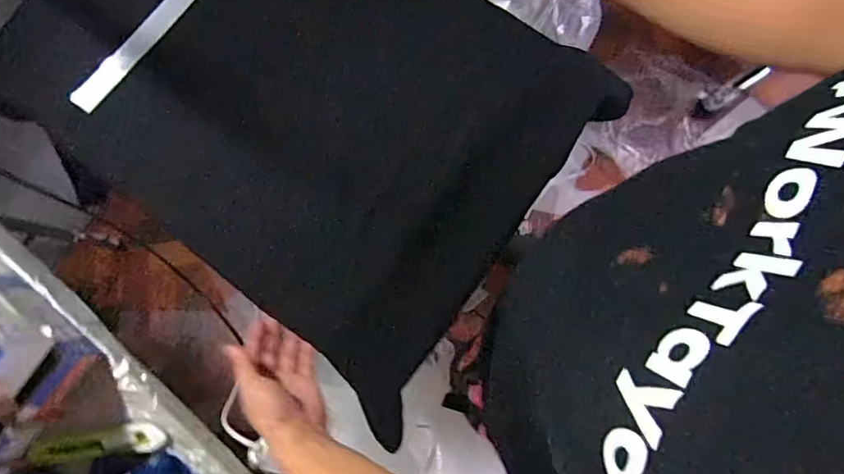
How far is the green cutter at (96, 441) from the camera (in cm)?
56.8
